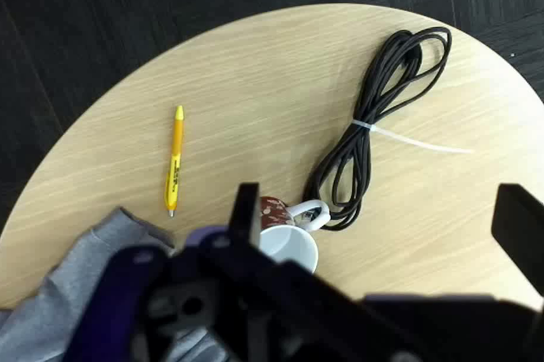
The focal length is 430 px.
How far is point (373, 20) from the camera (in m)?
0.558
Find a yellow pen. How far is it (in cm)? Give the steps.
Location: (173, 177)
Endpoints: (169, 216), (179, 105)
Size in the image = sqrt((179 - 169)^2 + (216 - 105)^2) = 111 px
True size: about 13.7 cm
Depth = focal length * true size / size in the image = 430 * 13.7 / 111 = 53.1 cm
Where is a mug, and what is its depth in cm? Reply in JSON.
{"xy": [286, 241], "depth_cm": 55.2}
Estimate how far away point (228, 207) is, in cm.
56.3
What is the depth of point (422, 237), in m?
0.688
